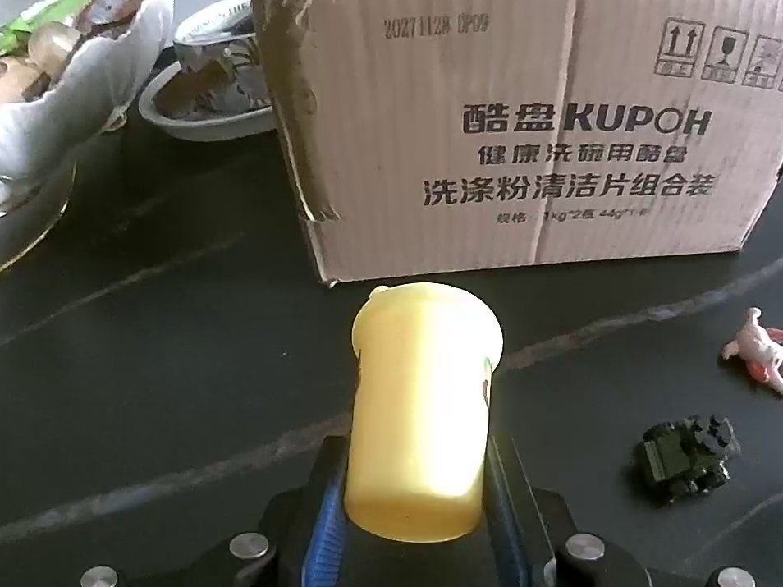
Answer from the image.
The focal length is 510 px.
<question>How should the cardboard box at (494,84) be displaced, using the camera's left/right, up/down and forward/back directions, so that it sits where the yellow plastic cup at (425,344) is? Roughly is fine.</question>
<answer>Left 2 cm, down 9 cm, back 4 cm</answer>
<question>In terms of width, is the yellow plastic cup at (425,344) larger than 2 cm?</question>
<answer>Yes</answer>
